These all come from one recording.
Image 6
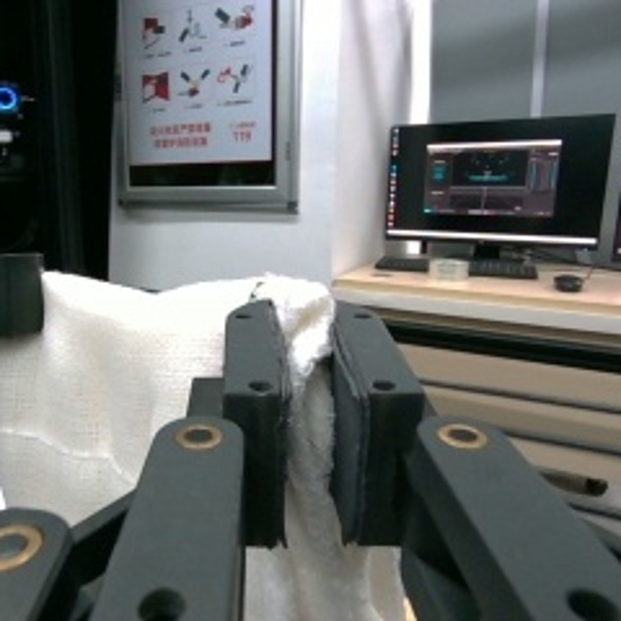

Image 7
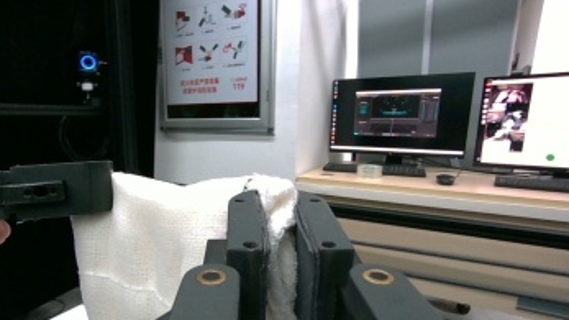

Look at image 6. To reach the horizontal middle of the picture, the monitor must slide left.
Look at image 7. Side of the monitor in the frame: right.
